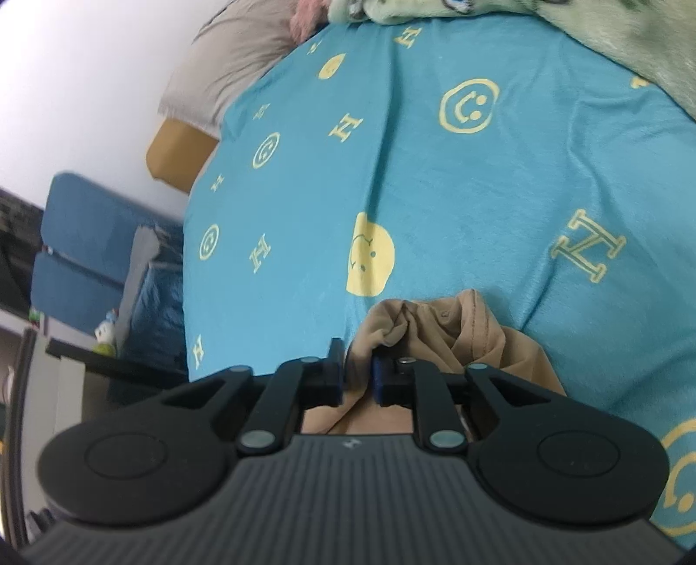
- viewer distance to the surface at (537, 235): 192 mm
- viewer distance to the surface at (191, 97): 730 mm
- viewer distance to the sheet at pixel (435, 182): 274 mm
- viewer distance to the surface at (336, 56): 516 mm
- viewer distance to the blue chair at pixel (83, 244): 974 mm
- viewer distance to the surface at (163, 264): 889 mm
